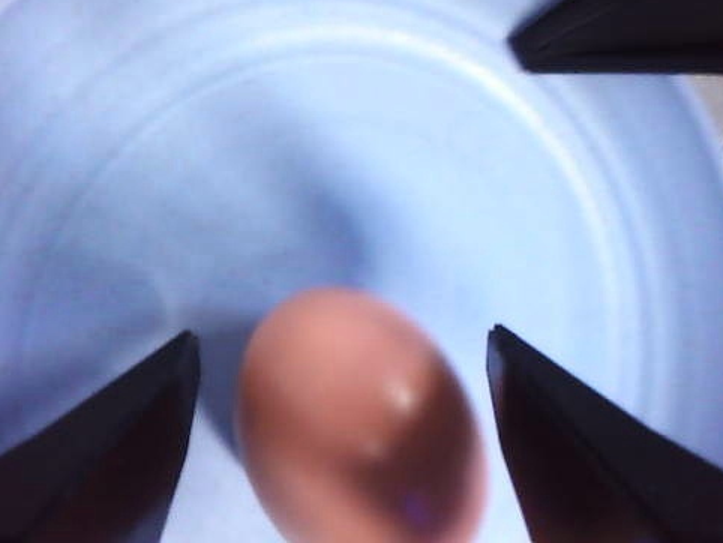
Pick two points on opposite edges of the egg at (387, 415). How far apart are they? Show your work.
Real span ≈ 4.3 cm
Edge pixels: (236, 415), (471, 415)
Span in pixels = 471 − 236 = 235 px
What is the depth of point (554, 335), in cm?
17.5
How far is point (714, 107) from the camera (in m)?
0.35
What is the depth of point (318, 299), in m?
0.13
